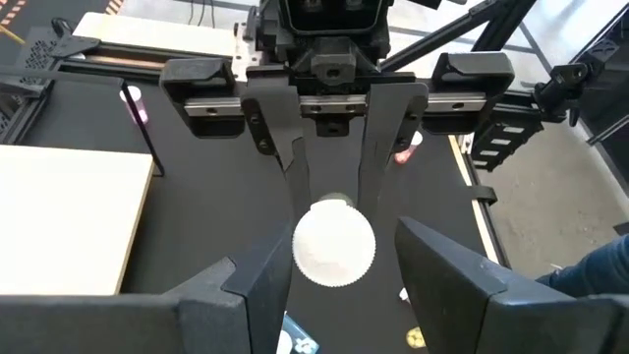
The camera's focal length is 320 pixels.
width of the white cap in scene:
0.026 metres
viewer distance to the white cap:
0.097 metres
